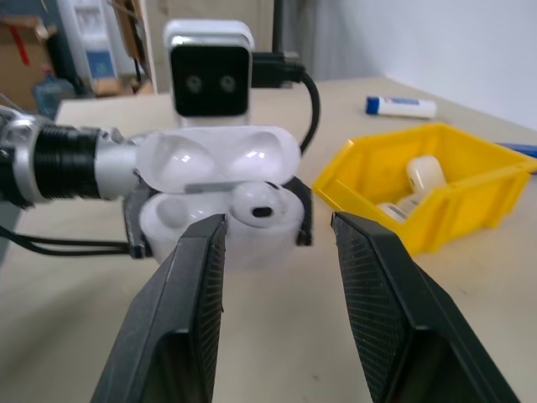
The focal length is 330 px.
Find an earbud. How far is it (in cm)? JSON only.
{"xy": [258, 201], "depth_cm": 11.7}
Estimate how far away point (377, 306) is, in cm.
6.8
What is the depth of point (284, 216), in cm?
12.0
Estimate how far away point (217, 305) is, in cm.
7.5
